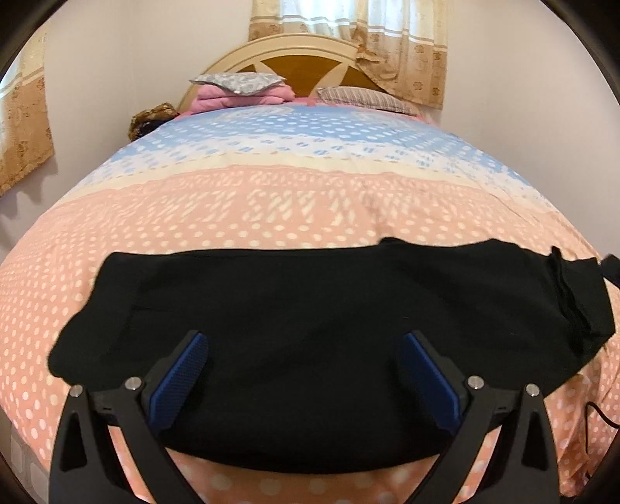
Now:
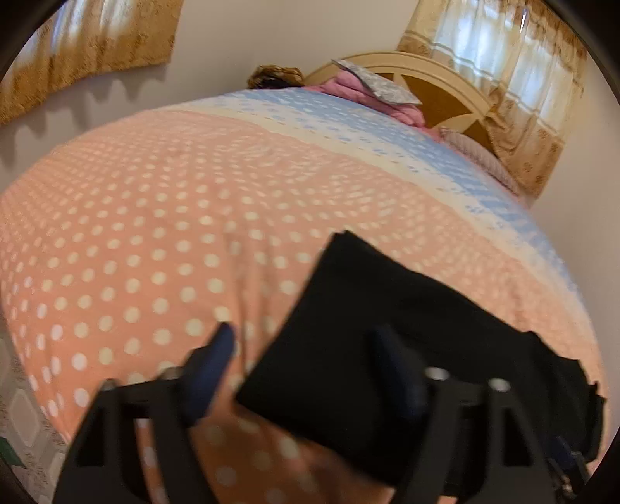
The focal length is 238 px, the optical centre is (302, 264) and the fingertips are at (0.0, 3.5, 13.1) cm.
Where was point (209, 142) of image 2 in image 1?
[71, 227]
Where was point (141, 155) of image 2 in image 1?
[33, 261]
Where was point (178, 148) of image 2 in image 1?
[52, 243]
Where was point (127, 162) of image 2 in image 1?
[26, 271]
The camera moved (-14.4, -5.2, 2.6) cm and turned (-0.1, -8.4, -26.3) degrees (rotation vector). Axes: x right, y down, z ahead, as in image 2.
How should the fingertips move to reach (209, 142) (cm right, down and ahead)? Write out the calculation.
In image 1: (71, 227)
Lens distortion: too large to triangulate
Depth ≈ 25.1 cm
Right of the camera ≈ -11.6 cm
Down from the camera ≈ -15.1 cm
From the fingertips = (right, down, depth) − fingertips = (-11.6, -15.1, 25.1) − (0.0, 3.5, 13.1) = (-11.6, -18.6, 12.0) cm
Between the fingers? no
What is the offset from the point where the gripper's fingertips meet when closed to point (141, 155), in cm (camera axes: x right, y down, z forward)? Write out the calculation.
In image 1: (33, 261)
Lens distortion: too large to triangulate
Depth ≈ 19.9 cm
Right of the camera ≈ -18.0 cm
Down from the camera ≈ -12.1 cm
From the fingertips = (right, down, depth) − fingertips = (-18.0, -12.1, 19.9) − (0.0, 3.5, 13.1) = (-18.0, -15.6, 6.8) cm
Between the fingers? no
